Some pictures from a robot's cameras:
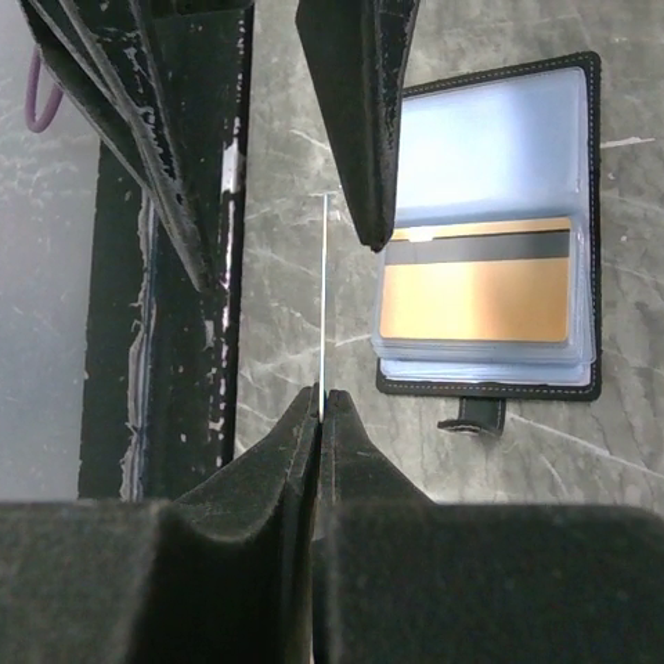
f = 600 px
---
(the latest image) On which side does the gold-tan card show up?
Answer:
right
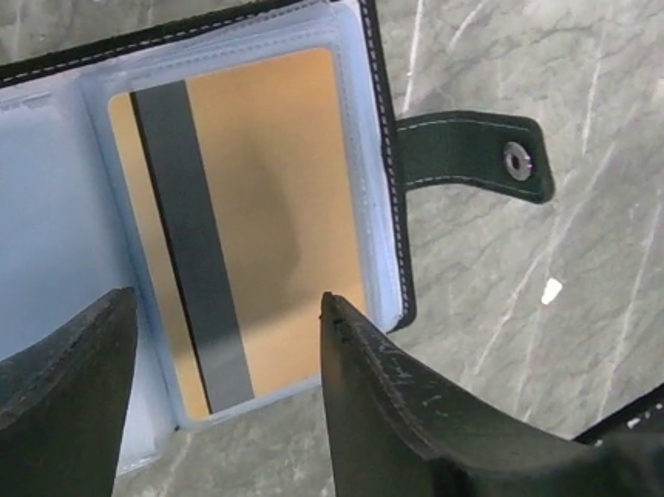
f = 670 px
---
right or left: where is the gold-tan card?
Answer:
left
